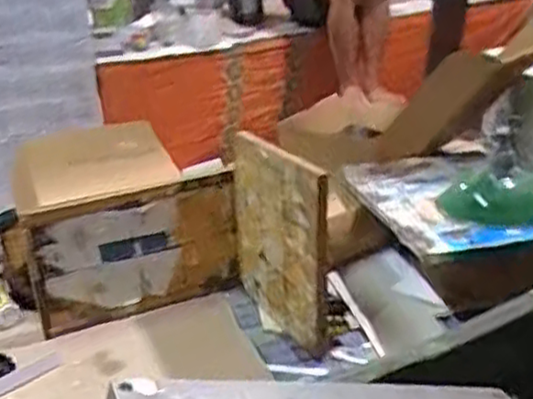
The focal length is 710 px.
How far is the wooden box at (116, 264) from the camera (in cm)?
116.2
